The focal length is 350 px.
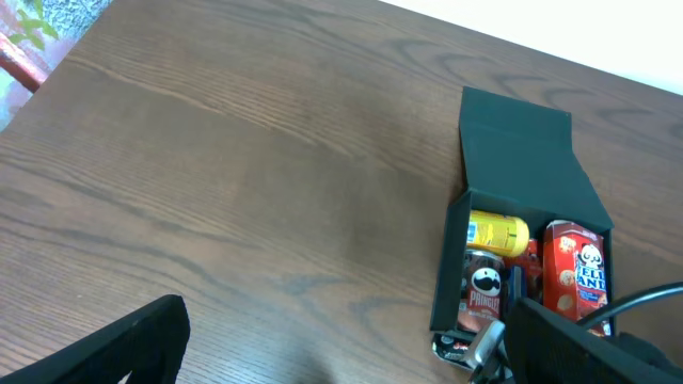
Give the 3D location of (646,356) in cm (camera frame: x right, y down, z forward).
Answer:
(16.9, 9.2, 19.2)

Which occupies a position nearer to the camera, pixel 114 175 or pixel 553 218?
pixel 553 218

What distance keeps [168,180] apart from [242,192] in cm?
11.3

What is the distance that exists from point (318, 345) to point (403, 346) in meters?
0.113

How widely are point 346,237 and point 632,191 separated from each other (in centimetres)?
48.5

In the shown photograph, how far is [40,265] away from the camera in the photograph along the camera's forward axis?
0.460 meters

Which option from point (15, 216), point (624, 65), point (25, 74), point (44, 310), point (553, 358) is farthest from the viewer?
point (624, 65)

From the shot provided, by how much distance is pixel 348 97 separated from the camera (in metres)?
0.594

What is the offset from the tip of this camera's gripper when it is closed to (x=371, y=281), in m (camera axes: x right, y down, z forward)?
(0.041, 0.091, 0.391)

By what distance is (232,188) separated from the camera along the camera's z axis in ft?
1.704

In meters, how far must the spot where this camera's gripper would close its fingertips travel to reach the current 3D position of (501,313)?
0.401

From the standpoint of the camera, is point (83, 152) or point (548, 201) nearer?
point (548, 201)

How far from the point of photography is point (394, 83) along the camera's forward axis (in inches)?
24.08

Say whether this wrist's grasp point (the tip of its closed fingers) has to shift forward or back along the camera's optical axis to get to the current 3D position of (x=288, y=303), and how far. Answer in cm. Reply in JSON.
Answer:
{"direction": "forward", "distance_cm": 37.1}

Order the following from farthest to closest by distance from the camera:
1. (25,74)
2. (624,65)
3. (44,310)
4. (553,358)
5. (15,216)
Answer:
(624,65), (25,74), (15,216), (44,310), (553,358)

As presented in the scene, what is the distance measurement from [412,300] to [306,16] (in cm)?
53.9

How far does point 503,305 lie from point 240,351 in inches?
13.25

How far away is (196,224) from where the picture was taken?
496 millimetres

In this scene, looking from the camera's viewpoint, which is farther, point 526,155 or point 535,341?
point 526,155

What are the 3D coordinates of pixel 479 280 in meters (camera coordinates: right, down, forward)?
(0.169, 0.109, 0.429)

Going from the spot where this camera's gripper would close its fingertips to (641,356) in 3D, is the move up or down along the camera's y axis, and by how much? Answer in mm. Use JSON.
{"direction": "down", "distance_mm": 59}

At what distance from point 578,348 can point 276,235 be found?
1.499 ft

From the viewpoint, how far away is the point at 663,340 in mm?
485

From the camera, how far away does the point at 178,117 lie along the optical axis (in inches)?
21.87

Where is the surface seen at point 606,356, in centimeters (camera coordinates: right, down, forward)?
(4.7, 3.0, 6.2)

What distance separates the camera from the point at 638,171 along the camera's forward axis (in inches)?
23.04

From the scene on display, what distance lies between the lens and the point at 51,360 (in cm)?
6.0
